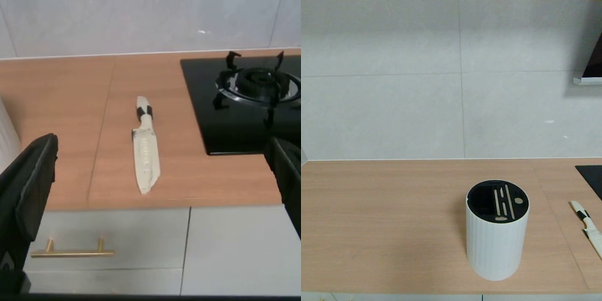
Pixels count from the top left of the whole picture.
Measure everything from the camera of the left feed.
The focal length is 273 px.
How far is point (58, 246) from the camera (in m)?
0.485
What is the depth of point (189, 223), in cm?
45.3
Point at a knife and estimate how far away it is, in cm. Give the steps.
Pixel: (145, 155)
Endpoints: (132, 146), (156, 144)
Span in the image = sqrt((156 - 132)**2 + (146 - 144)**2) = 24 px
Actual span ~ 4.1 cm
Distance = focal length * actual span / span in the image = 273 * 4.1 / 24 = 46.6 cm
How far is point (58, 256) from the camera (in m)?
0.483
